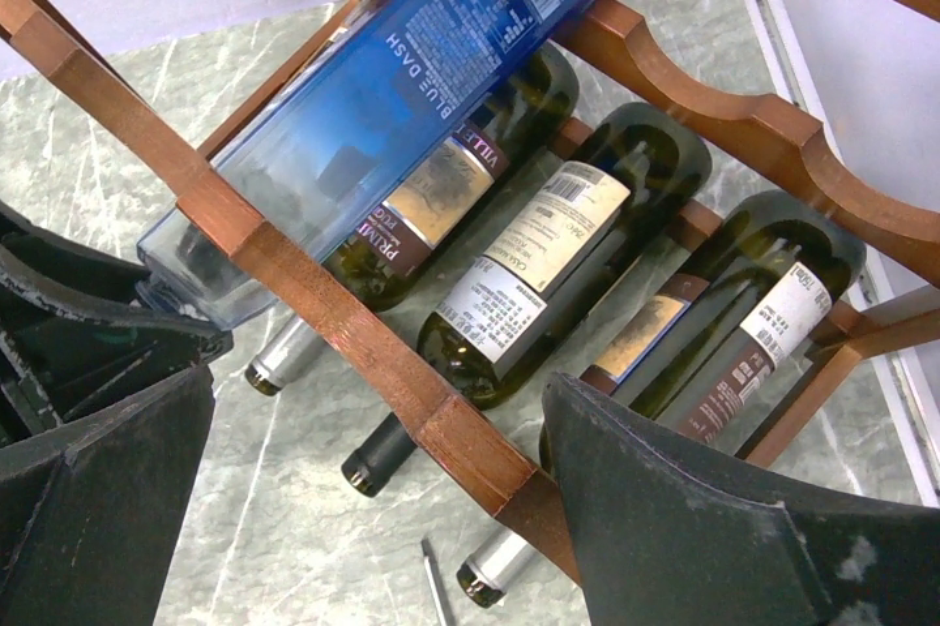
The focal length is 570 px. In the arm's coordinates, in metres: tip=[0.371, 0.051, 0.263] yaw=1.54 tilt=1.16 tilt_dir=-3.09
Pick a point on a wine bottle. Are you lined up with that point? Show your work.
Wine bottle: at (730, 316)
Spot straight below the gripper: (381, 386)
Offset right in the picture: about 0.152 m
Offset up in the picture: about 0.058 m
Picture right, in the arm's axes = (cos(yaw), sin(yaw)) = (cos(1.54), sin(1.54)) = (0.031, 1.000)
Picture up, in the arm's axes = (-sin(yaw), cos(yaw)) = (-1.000, 0.031)
Move = offset right * picture right + offset up * picture up = 0.152 * (0.031, 1.000) + 0.058 * (-1.000, 0.031) = (-0.053, 0.154) m
New position = tip + move = (0.371, 0.051) + (-0.053, 0.154) = (0.318, 0.205) m
Distance to move = sqrt((-0.053)^2 + 0.154^2) = 0.163 m
Lined up (within 0.02 m)? 0.163 >= 0.02, so no
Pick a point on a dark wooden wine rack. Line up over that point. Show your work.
Dark wooden wine rack: at (761, 129)
Spot straight below the gripper: (381, 386)
Offset right in the picture: about 0.157 m
Offset up in the picture: about 0.131 m
Picture right, in the arm's axes = (cos(yaw), sin(yaw)) = (cos(1.54), sin(1.54)) = (0.031, 1.000)
Picture up, in the arm's axes = (-sin(yaw), cos(yaw)) = (-1.000, 0.031)
Move = offset right * picture right + offset up * picture up = 0.157 * (0.031, 1.000) + 0.131 * (-1.000, 0.031) = (-0.126, 0.161) m
New position = tip + move = (0.371, 0.051) + (-0.126, 0.161) = (0.245, 0.212) m
Distance to move = sqrt((-0.126)^2 + 0.161^2) = 0.204 m
Lined up before moving (within 0.02 m)? 0.204 >= 0.02, so no
